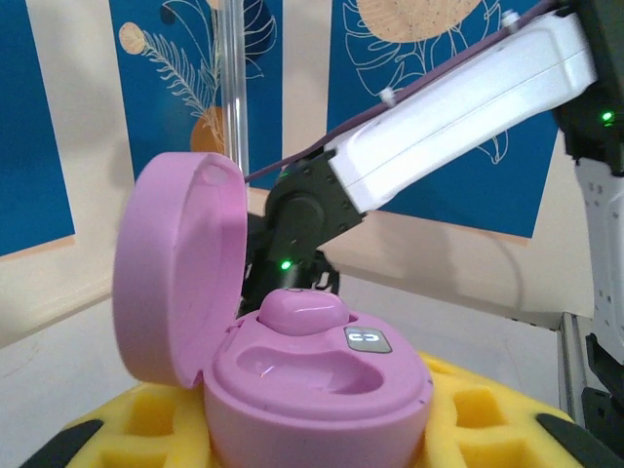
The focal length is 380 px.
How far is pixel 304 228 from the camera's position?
0.278 m

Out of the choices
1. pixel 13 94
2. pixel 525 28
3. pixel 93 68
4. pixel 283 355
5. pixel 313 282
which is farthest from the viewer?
pixel 93 68

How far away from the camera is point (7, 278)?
1.835ft

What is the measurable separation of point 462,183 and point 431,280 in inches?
8.27

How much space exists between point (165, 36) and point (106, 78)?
153mm

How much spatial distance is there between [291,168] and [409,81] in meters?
0.503

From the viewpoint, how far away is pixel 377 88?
0.733m

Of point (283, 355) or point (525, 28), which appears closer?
point (283, 355)

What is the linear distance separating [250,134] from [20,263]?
52.9cm

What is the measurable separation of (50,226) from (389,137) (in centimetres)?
57.3

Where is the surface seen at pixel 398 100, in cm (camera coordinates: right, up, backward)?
(6.2, 9.7, -27.8)

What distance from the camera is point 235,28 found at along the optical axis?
32.34 inches

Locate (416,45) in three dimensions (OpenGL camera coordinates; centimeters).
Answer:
(18.5, 33.4, -67.7)

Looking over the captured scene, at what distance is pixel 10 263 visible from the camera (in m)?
0.559

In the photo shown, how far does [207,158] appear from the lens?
0.065m

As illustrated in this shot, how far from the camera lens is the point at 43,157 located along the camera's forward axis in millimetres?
571

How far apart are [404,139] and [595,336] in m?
0.301

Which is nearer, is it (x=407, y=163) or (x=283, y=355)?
(x=283, y=355)

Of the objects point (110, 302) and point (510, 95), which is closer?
point (510, 95)

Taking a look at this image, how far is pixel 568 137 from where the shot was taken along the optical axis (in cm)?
31.1

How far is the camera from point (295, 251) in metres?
0.285

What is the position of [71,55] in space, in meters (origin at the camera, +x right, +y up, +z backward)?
(-0.367, 0.272, -0.578)

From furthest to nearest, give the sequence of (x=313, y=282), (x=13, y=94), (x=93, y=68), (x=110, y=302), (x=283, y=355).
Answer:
(x=110, y=302) → (x=93, y=68) → (x=13, y=94) → (x=313, y=282) → (x=283, y=355)
